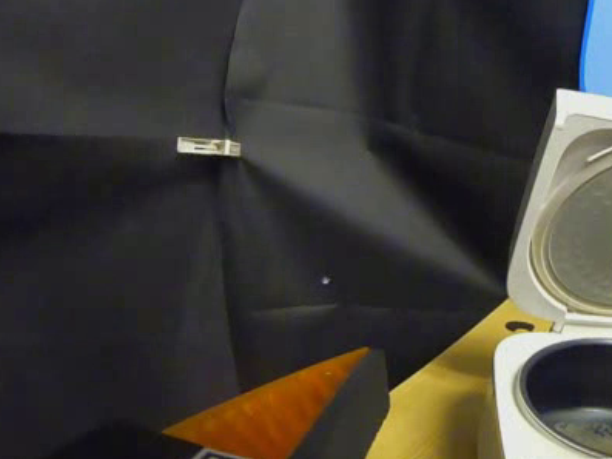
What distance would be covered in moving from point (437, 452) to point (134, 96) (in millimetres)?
581

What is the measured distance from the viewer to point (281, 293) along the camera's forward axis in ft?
2.754

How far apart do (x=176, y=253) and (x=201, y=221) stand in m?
0.067

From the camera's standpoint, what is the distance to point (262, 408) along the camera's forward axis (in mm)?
127

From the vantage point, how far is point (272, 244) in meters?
0.810

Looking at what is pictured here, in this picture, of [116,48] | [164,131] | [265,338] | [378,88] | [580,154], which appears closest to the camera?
[580,154]

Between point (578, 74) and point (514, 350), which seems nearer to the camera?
point (514, 350)

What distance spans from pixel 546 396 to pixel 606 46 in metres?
0.474

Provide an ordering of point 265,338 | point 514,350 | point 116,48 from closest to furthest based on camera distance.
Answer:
point 514,350 < point 116,48 < point 265,338

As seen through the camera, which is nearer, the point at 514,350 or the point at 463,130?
the point at 514,350

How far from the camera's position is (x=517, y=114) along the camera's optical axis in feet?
1.945

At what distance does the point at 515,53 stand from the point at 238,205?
480 millimetres

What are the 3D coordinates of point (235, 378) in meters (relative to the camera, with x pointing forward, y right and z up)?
(0.840, -0.144, -0.294)

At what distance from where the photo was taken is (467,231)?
75.0 centimetres

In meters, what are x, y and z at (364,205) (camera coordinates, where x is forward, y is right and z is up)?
(0.791, 0.094, 0.044)

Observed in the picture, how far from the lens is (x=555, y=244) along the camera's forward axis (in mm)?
376

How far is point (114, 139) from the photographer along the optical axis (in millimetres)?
607

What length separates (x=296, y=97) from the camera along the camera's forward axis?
732mm

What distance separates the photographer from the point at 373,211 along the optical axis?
31.16 inches

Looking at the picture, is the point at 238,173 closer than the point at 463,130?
No

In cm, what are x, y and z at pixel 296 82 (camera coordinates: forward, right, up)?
(72.4, -2.2, 24.7)

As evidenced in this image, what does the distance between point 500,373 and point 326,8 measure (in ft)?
2.029

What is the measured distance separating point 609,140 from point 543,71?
0.306m
